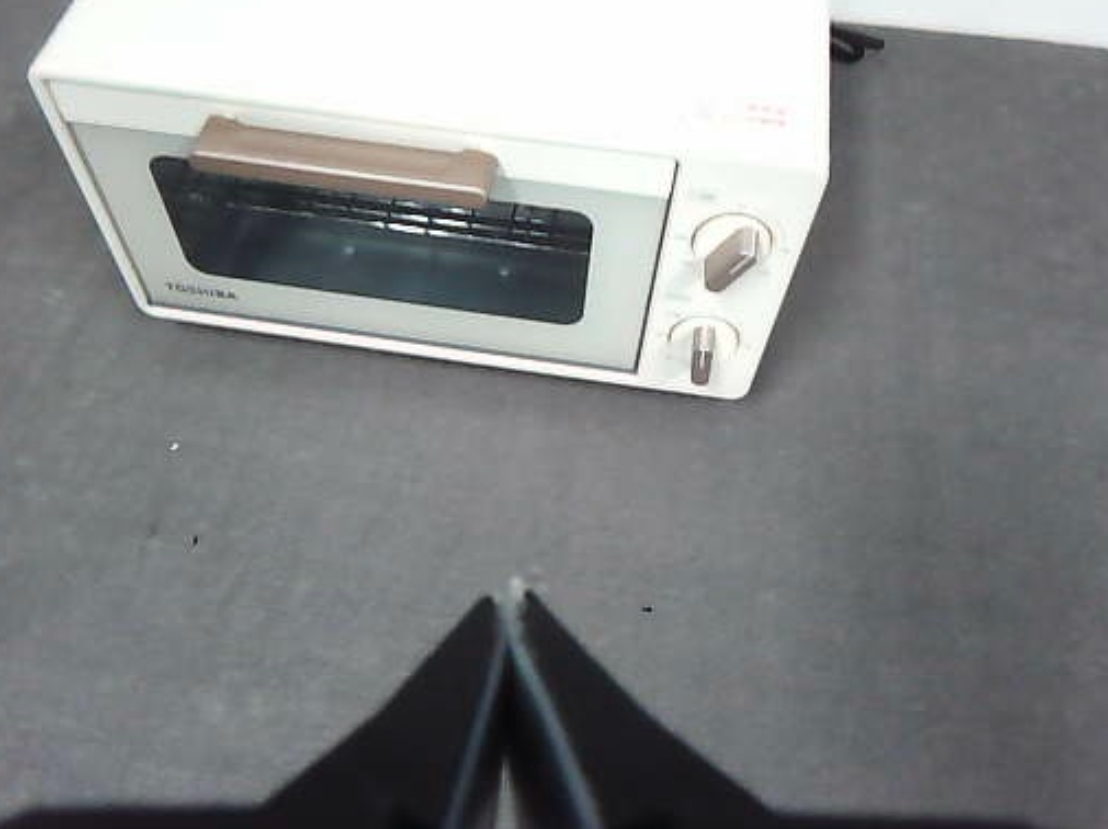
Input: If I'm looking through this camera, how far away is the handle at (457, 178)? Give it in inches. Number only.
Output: 17.0
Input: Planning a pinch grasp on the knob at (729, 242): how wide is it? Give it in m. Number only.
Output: 0.032
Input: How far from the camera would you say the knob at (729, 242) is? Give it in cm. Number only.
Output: 45.6
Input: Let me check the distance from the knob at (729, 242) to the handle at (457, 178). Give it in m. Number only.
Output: 0.128
